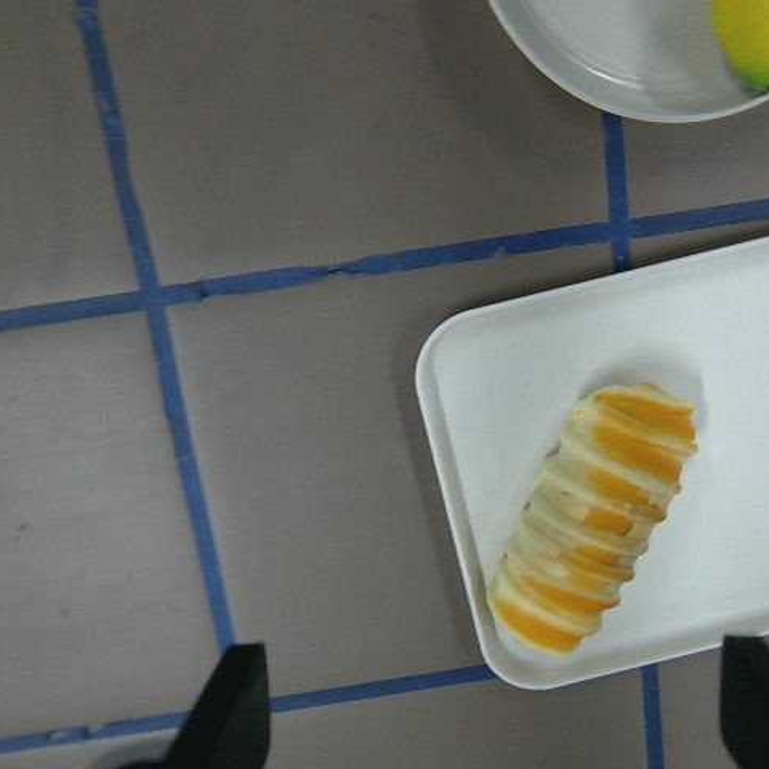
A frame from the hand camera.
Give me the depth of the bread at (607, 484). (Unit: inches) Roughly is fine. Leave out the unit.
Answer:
14
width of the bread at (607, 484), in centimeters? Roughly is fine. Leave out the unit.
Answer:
6
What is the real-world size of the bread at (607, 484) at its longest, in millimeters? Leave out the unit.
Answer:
145
